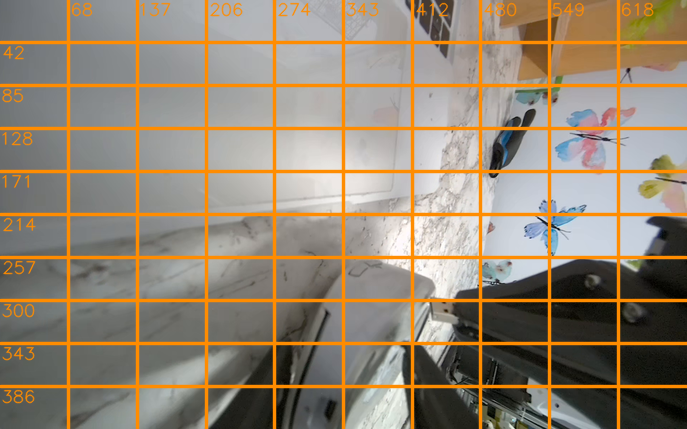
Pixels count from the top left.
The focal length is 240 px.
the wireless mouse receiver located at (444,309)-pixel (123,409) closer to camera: pixel (123,409)
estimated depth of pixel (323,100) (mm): 91
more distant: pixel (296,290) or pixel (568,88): pixel (568,88)
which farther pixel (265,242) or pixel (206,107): pixel (265,242)
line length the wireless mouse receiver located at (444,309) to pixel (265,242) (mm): 77
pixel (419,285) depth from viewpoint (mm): 107
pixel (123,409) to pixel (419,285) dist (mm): 103
